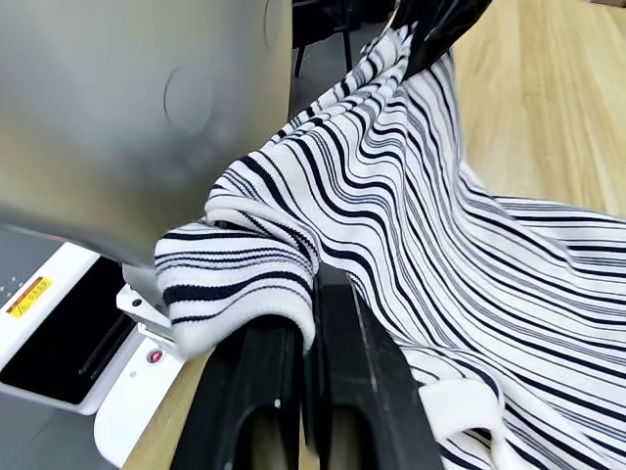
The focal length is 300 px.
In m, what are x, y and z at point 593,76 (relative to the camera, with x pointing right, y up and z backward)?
(0.345, 0.213, -0.354)

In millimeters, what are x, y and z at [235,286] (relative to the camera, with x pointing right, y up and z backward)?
(-16, -8, -64)

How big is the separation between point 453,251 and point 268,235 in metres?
0.156

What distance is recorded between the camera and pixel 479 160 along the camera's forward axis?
27.6 cm

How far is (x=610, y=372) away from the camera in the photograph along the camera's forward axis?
0.163 meters

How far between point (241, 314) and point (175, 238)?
27mm

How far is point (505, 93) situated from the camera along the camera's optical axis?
0.336m

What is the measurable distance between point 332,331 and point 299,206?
6.5cm

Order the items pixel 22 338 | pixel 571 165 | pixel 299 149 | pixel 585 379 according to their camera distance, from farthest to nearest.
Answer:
pixel 22 338 → pixel 571 165 → pixel 585 379 → pixel 299 149

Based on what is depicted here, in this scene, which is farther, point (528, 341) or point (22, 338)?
point (22, 338)

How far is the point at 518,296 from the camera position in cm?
19.1

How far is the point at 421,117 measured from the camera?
0.170 meters

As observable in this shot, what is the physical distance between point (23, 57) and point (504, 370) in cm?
22.7

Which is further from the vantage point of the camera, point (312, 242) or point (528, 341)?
point (528, 341)

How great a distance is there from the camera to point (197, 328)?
2.32 inches

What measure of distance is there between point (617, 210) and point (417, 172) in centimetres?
18.8

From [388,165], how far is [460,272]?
3.52 inches

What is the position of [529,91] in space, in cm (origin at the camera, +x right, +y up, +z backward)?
(25.0, 18.3, -33.8)

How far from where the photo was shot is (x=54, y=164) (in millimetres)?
88

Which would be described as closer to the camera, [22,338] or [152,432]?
[152,432]

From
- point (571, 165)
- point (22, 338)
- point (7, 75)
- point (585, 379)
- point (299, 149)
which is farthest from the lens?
point (22, 338)

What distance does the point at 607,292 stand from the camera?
0.624ft

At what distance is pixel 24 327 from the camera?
60.0 centimetres
